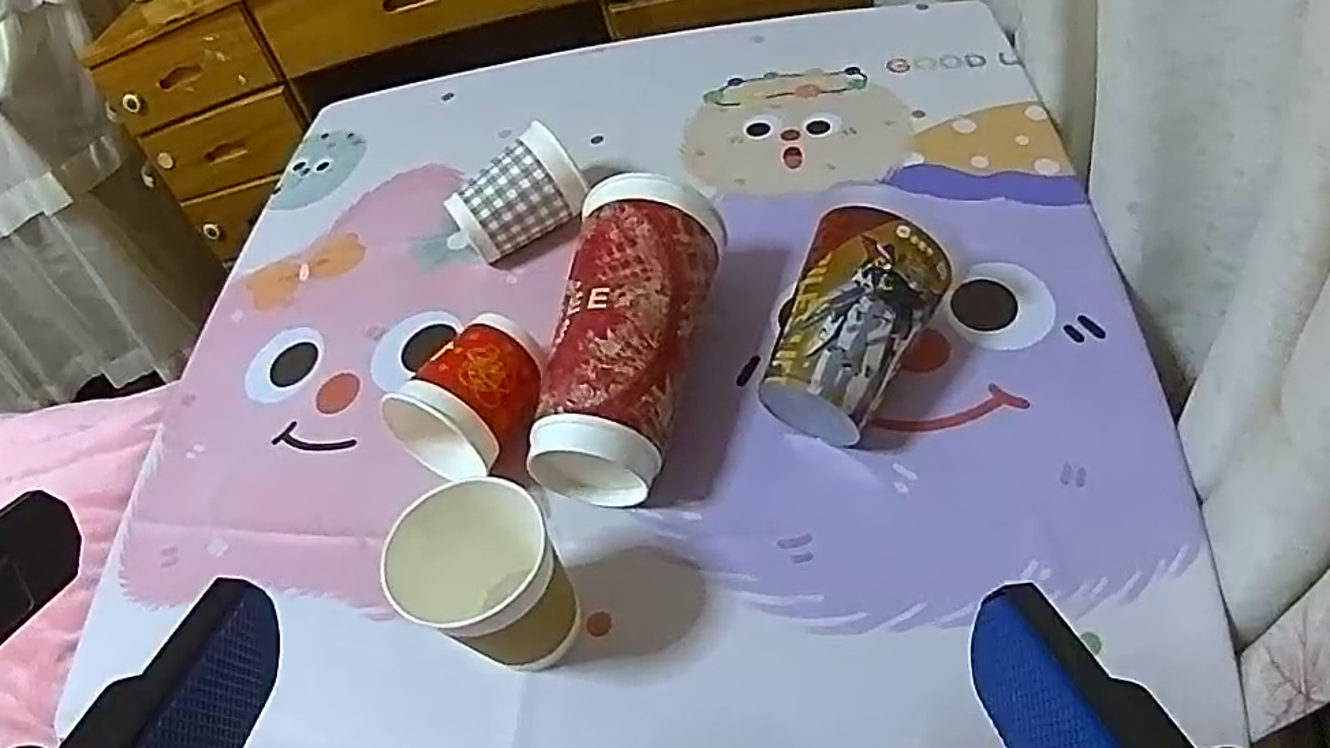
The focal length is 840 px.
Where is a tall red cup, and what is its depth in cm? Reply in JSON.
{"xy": [621, 339], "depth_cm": 43.4}
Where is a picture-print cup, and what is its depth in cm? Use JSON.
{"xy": [851, 325], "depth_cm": 41.1}
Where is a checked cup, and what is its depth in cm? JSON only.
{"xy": [516, 191], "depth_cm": 57.4}
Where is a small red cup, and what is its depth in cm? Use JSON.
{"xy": [462, 396], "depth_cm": 45.1}
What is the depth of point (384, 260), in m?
0.626
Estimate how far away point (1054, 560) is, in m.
0.353
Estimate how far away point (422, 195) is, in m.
0.665
